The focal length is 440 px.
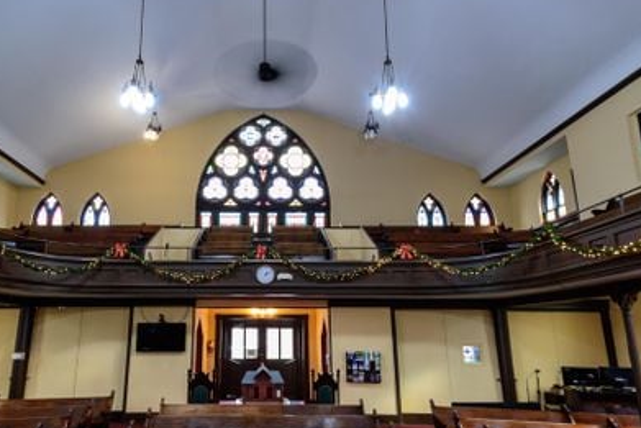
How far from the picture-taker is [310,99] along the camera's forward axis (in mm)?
12910

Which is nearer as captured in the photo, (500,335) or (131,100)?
(131,100)

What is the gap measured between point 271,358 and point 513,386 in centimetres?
527

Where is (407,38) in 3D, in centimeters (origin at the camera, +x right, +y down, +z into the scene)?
(165, -352, 945)

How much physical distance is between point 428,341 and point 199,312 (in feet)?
16.9

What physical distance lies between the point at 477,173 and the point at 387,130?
291 centimetres

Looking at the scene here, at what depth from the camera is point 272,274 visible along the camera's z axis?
27.4 ft

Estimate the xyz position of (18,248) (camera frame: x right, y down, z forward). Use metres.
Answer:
(-5.65, 0.65, 7.39)

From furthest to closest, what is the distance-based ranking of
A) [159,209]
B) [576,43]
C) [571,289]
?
[159,209]
[576,43]
[571,289]

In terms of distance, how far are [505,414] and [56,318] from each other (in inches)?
340

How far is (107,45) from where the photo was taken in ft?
28.3

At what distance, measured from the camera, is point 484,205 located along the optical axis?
13.4 m

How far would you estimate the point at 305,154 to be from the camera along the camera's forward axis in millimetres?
13514

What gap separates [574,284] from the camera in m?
6.88

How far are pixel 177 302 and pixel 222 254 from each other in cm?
155

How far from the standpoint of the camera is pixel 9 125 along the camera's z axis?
9.46 metres

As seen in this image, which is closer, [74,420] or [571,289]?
[74,420]

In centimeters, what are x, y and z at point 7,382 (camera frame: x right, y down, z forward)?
(-666, 358, 819)

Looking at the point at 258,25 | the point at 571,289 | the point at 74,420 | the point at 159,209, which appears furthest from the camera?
the point at 159,209

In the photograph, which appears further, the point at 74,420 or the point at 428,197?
the point at 428,197

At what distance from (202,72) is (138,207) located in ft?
14.0

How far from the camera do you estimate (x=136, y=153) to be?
1254 centimetres

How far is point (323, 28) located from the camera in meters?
10.1
